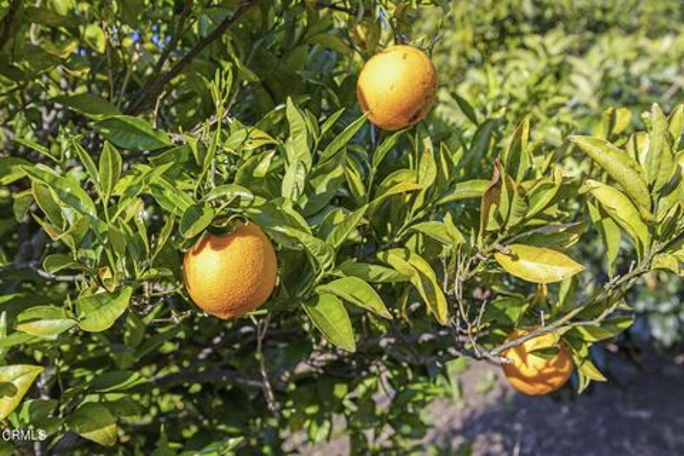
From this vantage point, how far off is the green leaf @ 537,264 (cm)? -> 89.8 cm, roughly.
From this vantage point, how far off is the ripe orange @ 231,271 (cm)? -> Roughly 84.1 cm.
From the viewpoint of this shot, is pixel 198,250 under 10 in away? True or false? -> False
